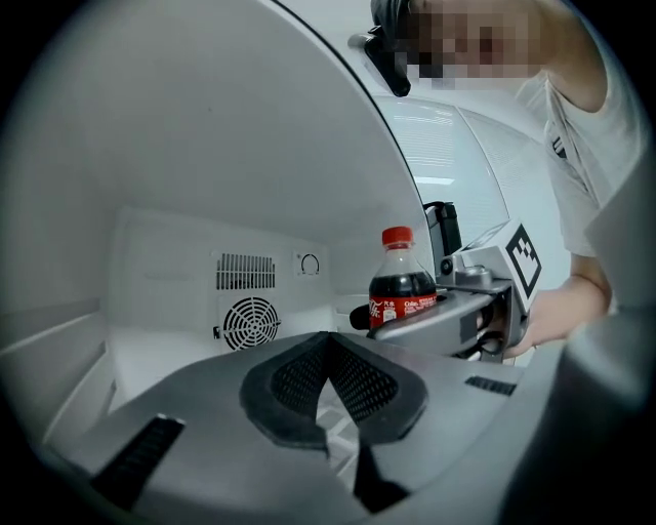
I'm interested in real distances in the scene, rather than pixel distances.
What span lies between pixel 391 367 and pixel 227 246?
21.0cm

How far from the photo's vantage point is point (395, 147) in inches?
3.47

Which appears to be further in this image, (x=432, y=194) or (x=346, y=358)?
(x=432, y=194)

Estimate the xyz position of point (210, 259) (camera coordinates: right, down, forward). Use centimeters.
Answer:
(-14.4, -0.3, 16.2)

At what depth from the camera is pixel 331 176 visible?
0.12 metres

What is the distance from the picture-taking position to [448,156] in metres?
1.50

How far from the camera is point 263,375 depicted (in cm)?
5.5

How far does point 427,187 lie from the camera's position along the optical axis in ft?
6.26

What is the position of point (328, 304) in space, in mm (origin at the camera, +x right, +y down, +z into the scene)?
(-1, 88, 317)

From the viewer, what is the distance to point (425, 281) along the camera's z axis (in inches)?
4.21

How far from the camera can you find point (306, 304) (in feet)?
0.90

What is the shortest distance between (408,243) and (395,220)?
9.7 cm

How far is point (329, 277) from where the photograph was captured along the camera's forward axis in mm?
324

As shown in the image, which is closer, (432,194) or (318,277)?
(318,277)

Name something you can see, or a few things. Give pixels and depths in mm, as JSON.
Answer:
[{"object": "cola bottle", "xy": [401, 291], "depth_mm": 108}, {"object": "round fan grille", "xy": [252, 324], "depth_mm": 184}]

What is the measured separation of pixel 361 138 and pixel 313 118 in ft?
0.10

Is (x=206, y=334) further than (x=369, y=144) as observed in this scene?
Yes

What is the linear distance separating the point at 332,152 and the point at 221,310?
0.657 feet
